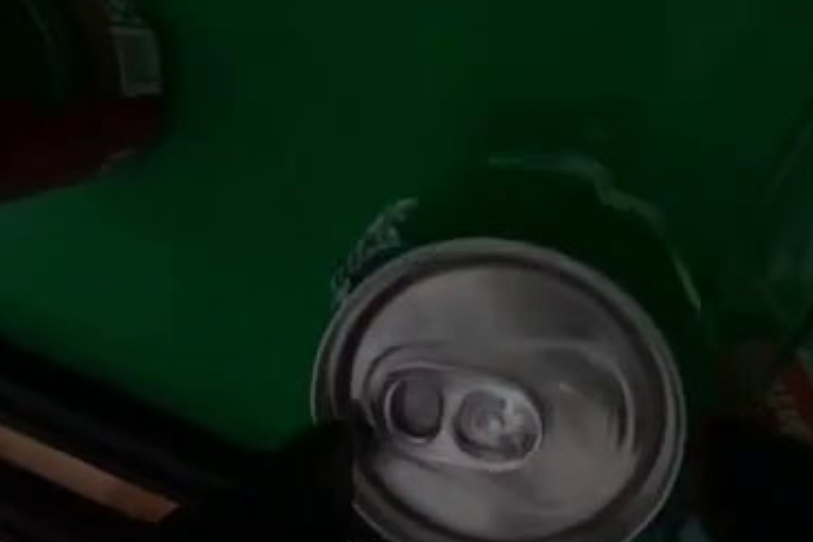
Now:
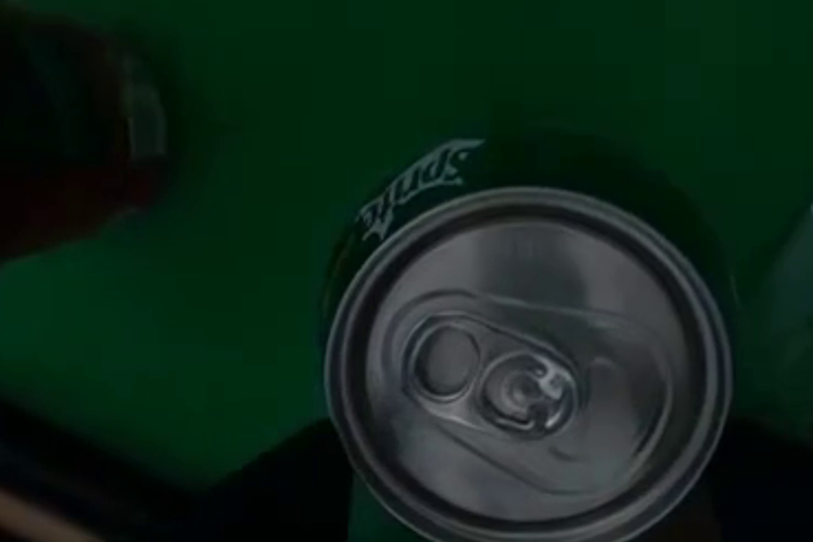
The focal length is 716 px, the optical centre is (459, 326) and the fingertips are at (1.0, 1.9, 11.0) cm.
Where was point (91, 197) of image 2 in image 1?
[85, 136]
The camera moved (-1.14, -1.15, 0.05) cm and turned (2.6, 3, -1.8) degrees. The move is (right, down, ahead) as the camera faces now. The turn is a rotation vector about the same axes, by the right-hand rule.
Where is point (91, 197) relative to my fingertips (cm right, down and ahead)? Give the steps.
In image 1: (85, 136)
Lens distortion: small
Without the rotation = (85, 136) rotated by (-2.6, -3, 1.8) degrees = (46, 153)
Disparity in x = 46 - 91 = -45 px
Pixels from centre = 46 - 459 = -413 px
Depth = (focal length * move right - pixels from centre * move ahead) / disparity = (716 * (-1.14) - (-413) * 0.05) / (-45) = (-816.24 - (-20.65)) / (-45) = -795.59 / (-45) = 17.7 cm
Right of the camera = (x - centre x) * depth / focal length = (91 - 459) * 17.7 / 716 = -9.1 cm
Down from the camera = (y - centre y) * depth / focal length = (197 - 326) * 17.7 / 716 = -3.2 cm
Offset = (right, down, depth) - fingertips = (-9.1, -3.2, 17.7) - (1.0, 1.9, 11.0) = (-10.1, -5.1, 6.7) cm
Between the fingers? no
